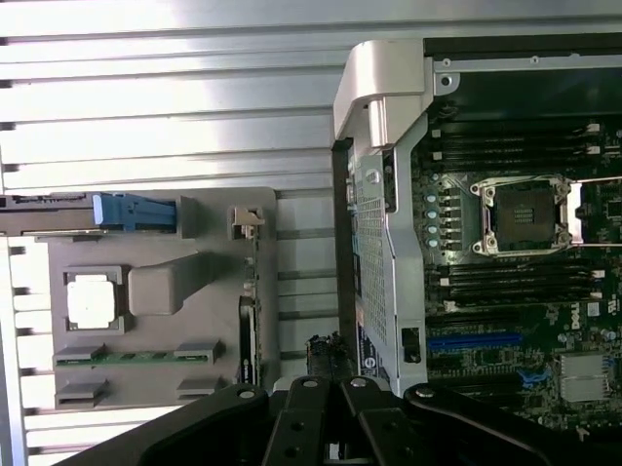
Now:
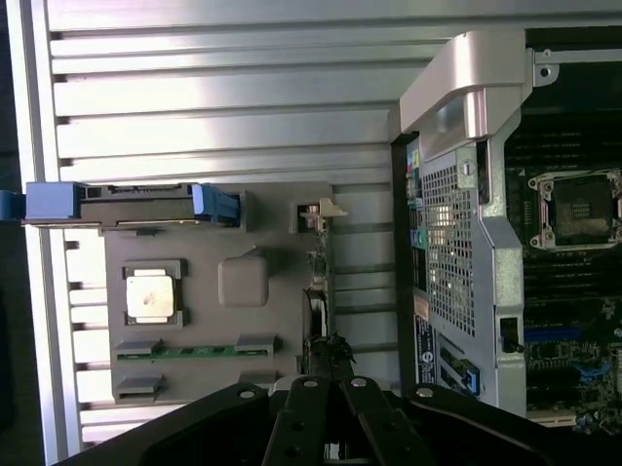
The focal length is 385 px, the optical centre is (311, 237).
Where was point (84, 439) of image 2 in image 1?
[28, 444]
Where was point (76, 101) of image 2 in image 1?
[20, 107]
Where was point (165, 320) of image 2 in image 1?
[106, 325]
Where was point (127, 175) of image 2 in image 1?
[74, 181]
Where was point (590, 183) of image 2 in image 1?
[532, 189]
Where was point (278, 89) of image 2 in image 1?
[221, 95]
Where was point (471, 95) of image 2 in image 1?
[374, 103]
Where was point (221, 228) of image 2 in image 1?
[158, 234]
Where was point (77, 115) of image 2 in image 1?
[22, 121]
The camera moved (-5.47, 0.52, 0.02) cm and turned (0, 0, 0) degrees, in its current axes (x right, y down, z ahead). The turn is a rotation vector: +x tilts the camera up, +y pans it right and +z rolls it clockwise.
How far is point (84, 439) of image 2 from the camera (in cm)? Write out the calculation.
Same point in image 1: (28, 444)
Lens distortion: small
Corrected for the turn = (28, 444) rotated by (0, 0, 0) degrees = (28, 444)
Disparity in x = 28 − 84 = -56 px
Pixels from centre = 28 − 311 = -283 px
Depth = (focal length × move right − pixels from centre × move ahead) / disparity = (385 × (-5.47) − (-283) × 0.02) / (-56) = (-2105.95 − (-5.66)) / (-56) = -2100.29 / (-56) = 37.5 cm
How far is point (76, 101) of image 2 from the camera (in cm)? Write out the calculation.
Same point in image 1: (20, 107)
Lens distortion: small
Corrected for the turn = (20, 107) rotated by (0, 0, 0) degrees = (20, 107)
Disparity in x = 20 − 76 = -56 px
Pixels from centre = 20 − 311 = -291 px
Depth = (focal length × move right − pixels from centre × move ahead) / disparity = (385 × (-5.47) − (-291) × 0.02) / (-56) = (-2105.95 − (-5.82)) / (-56) = -2100.13 / (-56) = 37.5 cm
